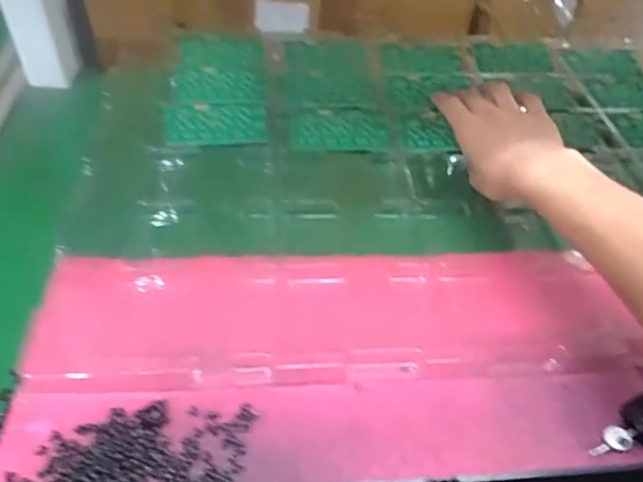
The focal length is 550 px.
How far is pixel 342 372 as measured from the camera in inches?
14.62

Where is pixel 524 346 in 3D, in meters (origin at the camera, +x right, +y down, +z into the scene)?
(0.146, 0.076, 0.396)

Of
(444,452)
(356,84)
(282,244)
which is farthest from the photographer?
(356,84)

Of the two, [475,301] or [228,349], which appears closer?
[228,349]

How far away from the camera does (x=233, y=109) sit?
544 mm

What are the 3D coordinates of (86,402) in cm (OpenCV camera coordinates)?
(-14.7, 10.1, 34.5)

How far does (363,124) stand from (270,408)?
1.003ft

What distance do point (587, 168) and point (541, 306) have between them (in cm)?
10.8

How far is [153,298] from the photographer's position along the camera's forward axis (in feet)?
1.31

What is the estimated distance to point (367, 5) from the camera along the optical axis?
62.37 inches

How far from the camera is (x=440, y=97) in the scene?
53.1cm

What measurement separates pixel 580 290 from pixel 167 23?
90.3 centimetres

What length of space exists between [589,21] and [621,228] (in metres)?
1.01

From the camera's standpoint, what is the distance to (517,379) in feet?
1.24

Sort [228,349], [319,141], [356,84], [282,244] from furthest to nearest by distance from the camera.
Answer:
[356,84] > [319,141] > [282,244] > [228,349]

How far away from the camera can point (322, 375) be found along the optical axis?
0.37m

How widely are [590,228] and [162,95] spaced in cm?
40.7

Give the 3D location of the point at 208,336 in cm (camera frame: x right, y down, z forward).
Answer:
(-7.8, 6.6, 38.3)

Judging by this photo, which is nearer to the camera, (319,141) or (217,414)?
(217,414)

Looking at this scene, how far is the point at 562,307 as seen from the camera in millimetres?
419

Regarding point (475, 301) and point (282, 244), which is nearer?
point (475, 301)

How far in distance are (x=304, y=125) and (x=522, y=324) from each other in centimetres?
27.6

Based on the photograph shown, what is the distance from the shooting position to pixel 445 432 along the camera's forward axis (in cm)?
34.9
